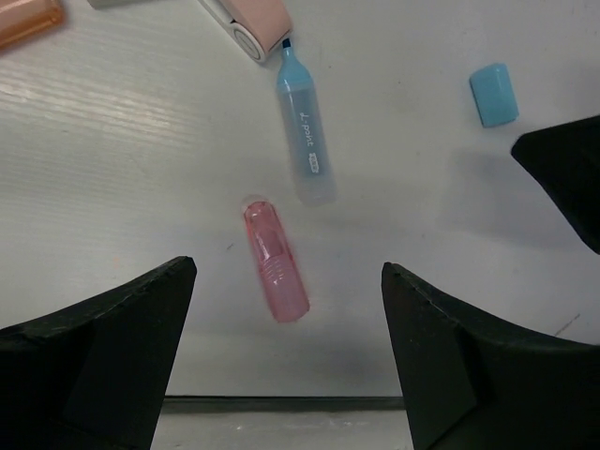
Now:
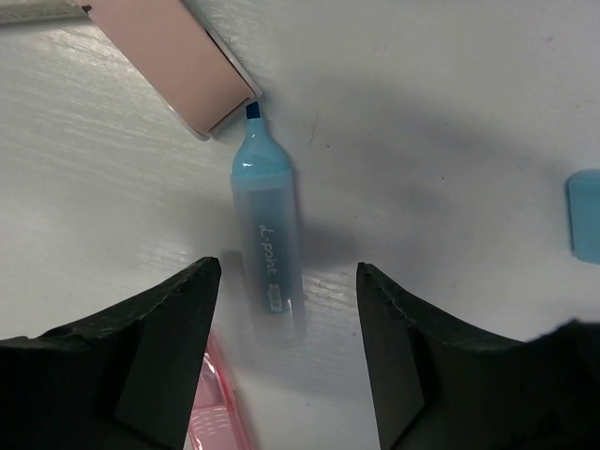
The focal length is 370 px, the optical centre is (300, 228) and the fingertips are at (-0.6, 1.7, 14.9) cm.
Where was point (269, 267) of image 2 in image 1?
[308, 141]
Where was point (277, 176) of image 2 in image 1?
[306, 81]
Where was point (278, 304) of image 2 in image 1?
[316, 167]
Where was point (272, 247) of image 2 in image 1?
[309, 127]
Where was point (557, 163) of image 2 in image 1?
[462, 69]
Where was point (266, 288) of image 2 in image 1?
[307, 156]
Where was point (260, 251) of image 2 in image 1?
[301, 131]
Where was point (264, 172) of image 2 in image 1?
[298, 79]
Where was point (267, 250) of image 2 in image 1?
[306, 129]
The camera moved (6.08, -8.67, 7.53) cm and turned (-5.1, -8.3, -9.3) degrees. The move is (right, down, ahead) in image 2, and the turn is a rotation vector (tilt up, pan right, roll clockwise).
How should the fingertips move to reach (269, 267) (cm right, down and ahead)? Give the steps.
In image 1: (308, 141)
Lens distortion: small
With the camera's turn undone = (308, 141) rotated by (5.1, 8.3, 9.3) degrees = (380, 111)
Parallax in y = 111 - 267 = -156 px
Pixels from centre = 111 - 228 = -117 px
Depth = (focal length * move down - pixels from centre * move ahead) / parallax = (370 * (-8.67) - (-117) * 7.53) / (-156) = (-3207.9 - (-881.01)) / (-156) = -2326.89 / (-156) = 14.9 cm
Right of the camera = (x - centre x) * depth / focal length = (269 - 300) * 14.9 / 370 = -1.2 cm
Down from the camera = (y - centre y) * depth / focal length = (267 - 228) * 14.9 / 370 = 1.6 cm
From the fingertips = (right, down, depth) - fingertips = (-1.2, 1.6, 14.9) - (-0.6, 1.7, 14.9) = (-0.6, -0.1, 0.0) cm
Between the fingers? yes
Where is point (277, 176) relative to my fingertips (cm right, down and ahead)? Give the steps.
In image 1: (306, 81)
Lens distortion: small
With the camera's turn undone = (306, 81) rotated by (5.1, 8.3, 9.3) degrees = (389, 46)
Parallax in y = 46 - 176 = -130 px
Pixels from centre = 46 - 228 = -182 px
Depth = (focal length * move down - pixels from centre * move ahead) / parallax = (370 * (-8.67) - (-182) * 7.53) / (-130) = (-3207.9 - (-1370.46)) / (-130) = -1837.44 / (-130) = 14.1 cm
Right of the camera = (x - centre x) * depth / focal length = (277 - 300) * 14.1 / 370 = -0.9 cm
Down from the camera = (y - centre y) * depth / focal length = (176 - 228) * 14.1 / 370 = -2.0 cm
From the fingertips = (right, down, depth) - fingertips = (-0.9, -2.0, 14.1) - (-0.6, 1.7, 14.9) = (-0.3, -3.7, -0.8) cm
Between the fingers? no
